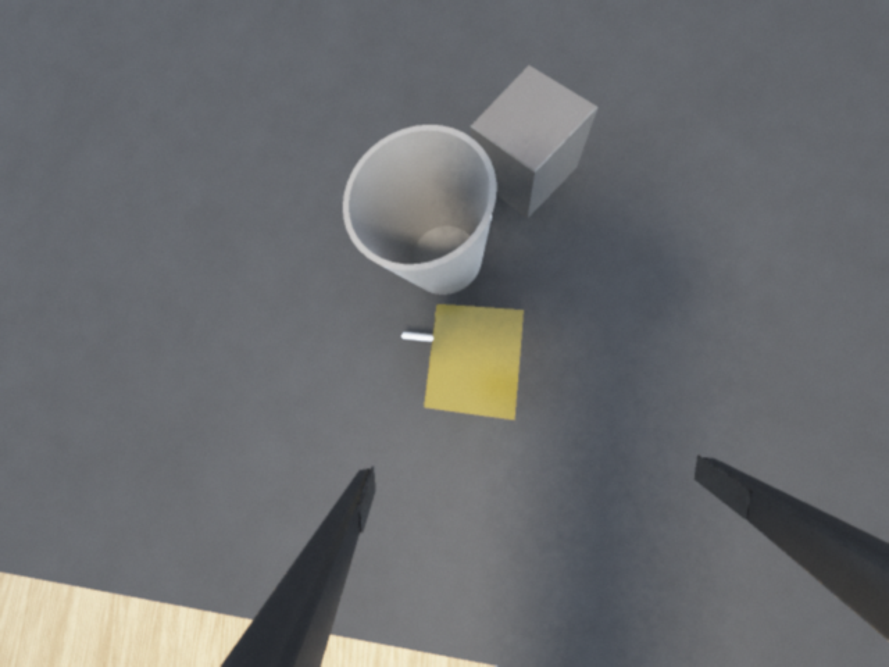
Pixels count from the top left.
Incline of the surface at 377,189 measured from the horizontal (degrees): 81 deg
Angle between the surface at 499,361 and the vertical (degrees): 90 deg
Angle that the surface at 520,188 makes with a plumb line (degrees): 0 deg
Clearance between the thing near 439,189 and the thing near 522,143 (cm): 2.6 cm
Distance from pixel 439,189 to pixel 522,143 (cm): 5.3 cm
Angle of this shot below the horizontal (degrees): 76 deg
